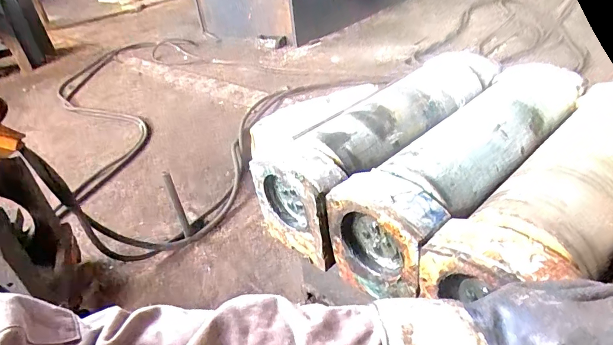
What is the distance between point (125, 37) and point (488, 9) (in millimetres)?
2049

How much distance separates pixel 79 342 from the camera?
0.276 m

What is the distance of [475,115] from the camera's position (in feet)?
2.186

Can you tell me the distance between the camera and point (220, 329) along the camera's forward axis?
29.6 centimetres

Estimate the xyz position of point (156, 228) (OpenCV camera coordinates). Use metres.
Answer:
(-0.447, 0.167, 1.214)

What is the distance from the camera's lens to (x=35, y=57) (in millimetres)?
2315

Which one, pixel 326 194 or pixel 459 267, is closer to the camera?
pixel 459 267

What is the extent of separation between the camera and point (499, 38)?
84.18 inches

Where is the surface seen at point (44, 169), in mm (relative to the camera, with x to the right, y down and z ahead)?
(-572, -7, 891)

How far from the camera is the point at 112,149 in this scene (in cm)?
143.7

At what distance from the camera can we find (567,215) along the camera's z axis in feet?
1.504

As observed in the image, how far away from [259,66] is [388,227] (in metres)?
1.429

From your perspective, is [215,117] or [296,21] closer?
[215,117]

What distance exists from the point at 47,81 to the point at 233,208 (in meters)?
1.165

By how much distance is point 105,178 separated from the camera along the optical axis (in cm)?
134.9

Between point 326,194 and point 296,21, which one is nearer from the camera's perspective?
point 326,194

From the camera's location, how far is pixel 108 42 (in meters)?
1.936

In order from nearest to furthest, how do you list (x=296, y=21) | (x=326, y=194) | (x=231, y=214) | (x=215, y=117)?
(x=326, y=194)
(x=231, y=214)
(x=215, y=117)
(x=296, y=21)

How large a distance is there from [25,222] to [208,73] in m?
1.005

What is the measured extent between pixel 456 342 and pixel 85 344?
0.262 metres

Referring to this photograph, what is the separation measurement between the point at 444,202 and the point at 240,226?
75.8 centimetres

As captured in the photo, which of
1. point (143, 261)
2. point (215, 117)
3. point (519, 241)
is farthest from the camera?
point (215, 117)

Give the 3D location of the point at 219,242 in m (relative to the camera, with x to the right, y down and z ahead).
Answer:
(-0.240, 0.194, 1.129)
